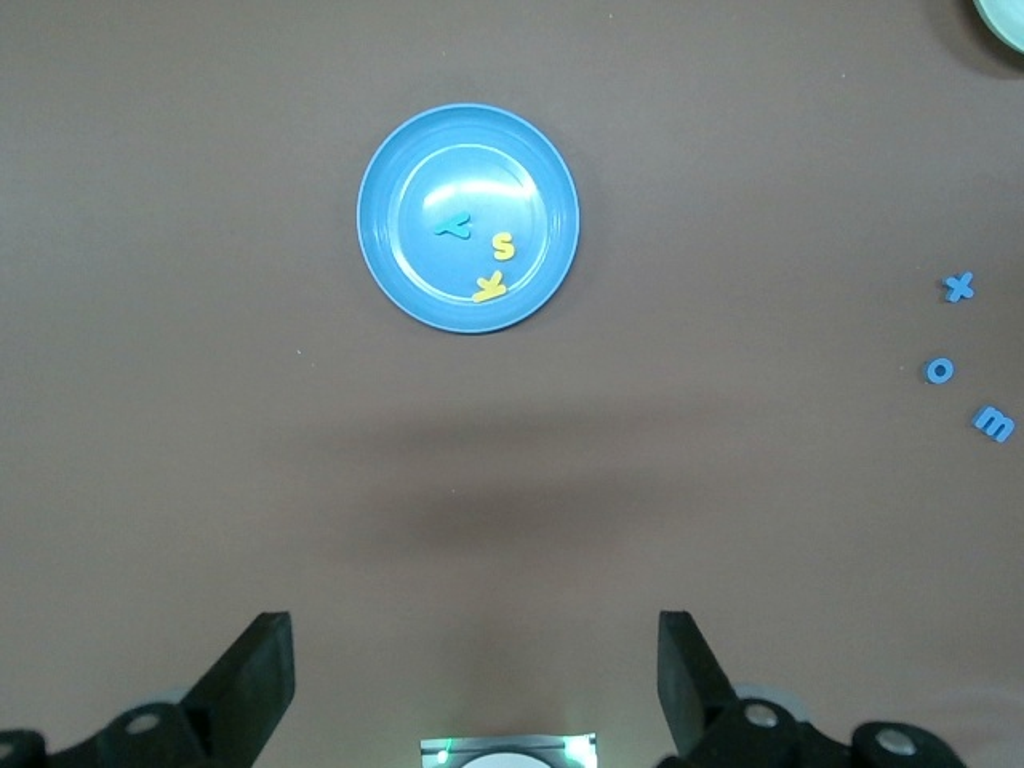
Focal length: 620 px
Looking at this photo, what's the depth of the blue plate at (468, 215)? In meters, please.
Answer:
The camera is 0.568m from the blue plate at (468, 215).
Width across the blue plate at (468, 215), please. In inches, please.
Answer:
Around 7.8in, I'd say.
